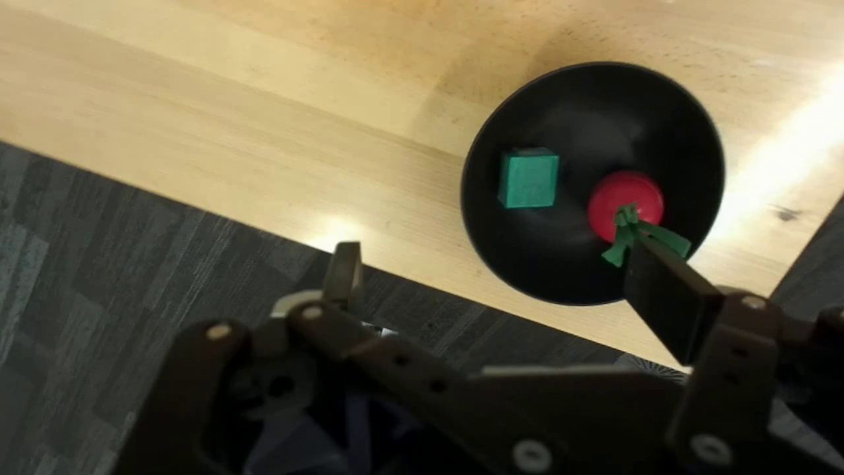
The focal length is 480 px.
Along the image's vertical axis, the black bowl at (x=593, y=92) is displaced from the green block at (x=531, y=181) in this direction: up.
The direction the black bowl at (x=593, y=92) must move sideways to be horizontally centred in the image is left.
